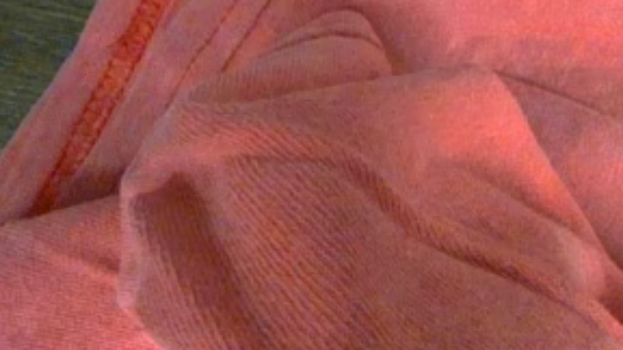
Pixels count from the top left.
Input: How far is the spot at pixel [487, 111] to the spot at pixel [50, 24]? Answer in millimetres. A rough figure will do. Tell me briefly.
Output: I'd say 109 millimetres.
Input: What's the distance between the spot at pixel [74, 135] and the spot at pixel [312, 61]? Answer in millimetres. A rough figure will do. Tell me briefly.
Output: approx 57 millimetres
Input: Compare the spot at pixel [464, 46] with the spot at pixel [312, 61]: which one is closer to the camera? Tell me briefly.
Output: the spot at pixel [312, 61]
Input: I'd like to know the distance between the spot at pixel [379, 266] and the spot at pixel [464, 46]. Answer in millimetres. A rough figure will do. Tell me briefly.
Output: My estimate is 82 millimetres.
